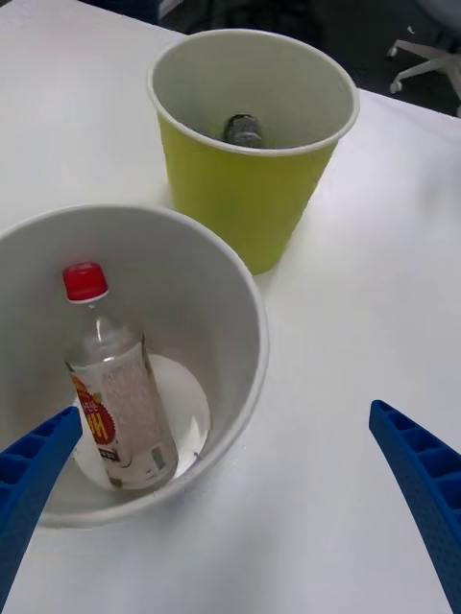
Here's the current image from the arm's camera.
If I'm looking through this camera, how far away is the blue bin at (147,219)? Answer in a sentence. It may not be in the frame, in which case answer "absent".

absent

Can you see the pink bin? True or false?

false

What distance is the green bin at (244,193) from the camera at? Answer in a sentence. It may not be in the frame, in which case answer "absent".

The distance between the lens and the green bin at (244,193) is 36.4 cm.

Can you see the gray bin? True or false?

true

